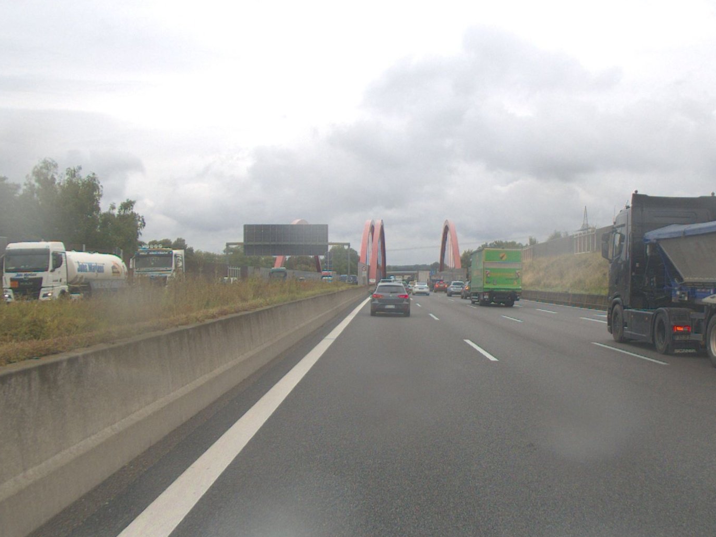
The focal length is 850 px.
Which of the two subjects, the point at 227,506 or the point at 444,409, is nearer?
the point at 227,506

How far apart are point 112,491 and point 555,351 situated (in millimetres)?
14478

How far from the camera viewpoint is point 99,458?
6.22m

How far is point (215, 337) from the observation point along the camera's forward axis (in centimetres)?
1114

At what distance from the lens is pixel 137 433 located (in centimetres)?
727

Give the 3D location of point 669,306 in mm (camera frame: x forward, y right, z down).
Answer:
(21689, 8153, 954)

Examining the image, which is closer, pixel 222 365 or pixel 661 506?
pixel 661 506

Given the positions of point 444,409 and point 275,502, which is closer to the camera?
point 275,502

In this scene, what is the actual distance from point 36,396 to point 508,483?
3463 mm

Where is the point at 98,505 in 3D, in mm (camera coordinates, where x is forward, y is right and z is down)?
(5797, -1746, 1526)

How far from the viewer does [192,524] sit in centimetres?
552

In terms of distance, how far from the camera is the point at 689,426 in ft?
29.9

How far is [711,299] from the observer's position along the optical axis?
17970mm

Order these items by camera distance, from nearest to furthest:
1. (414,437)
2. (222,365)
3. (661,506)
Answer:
1. (661,506)
2. (414,437)
3. (222,365)

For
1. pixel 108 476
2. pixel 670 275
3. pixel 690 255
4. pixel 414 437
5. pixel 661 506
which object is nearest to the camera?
pixel 661 506

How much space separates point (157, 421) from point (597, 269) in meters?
72.8

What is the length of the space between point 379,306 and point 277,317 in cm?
1729

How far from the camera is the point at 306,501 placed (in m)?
5.93

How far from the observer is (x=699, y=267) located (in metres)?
18.2

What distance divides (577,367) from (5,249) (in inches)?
2592

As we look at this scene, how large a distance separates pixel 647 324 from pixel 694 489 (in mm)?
15095

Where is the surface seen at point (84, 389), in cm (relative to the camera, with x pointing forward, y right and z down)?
(627, -199, 84)

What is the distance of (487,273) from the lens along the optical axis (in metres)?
54.2
